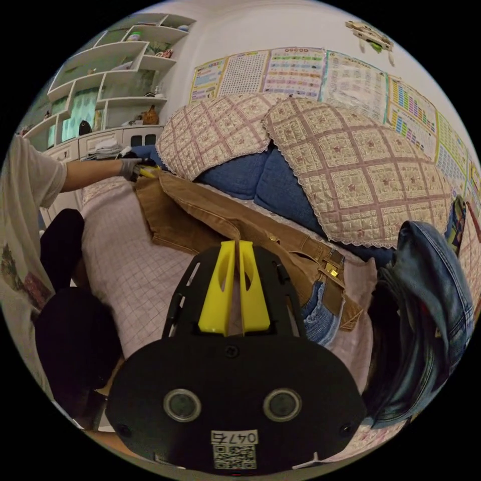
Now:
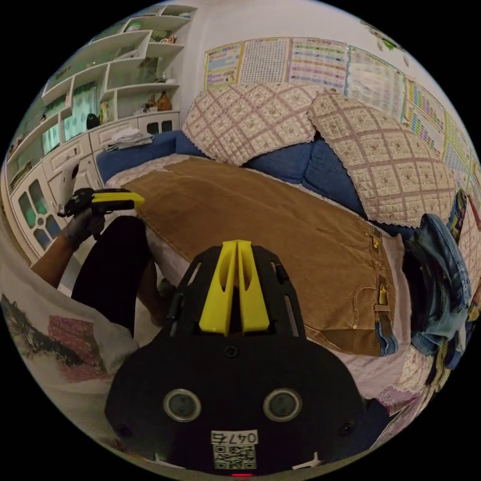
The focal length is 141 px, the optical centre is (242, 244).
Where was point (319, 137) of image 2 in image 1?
[273, 146]
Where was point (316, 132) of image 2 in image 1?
[271, 140]
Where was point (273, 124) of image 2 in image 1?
[226, 135]
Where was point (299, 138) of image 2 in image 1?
[249, 148]
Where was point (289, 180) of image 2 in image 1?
[237, 195]
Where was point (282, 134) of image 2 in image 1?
[232, 146]
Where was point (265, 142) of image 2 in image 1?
[215, 155]
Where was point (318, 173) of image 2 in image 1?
[267, 186]
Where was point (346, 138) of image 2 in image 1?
[302, 142]
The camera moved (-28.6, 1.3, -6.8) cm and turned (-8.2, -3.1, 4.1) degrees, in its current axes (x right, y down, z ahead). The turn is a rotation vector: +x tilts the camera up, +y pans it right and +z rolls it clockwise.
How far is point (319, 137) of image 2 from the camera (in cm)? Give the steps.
In image 1: (273, 146)
Lens distortion: too large to triangulate
Depth ≈ 59.5 cm
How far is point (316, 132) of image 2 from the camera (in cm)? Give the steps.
In image 1: (271, 140)
Lens distortion: too large to triangulate
Depth ≈ 60.3 cm
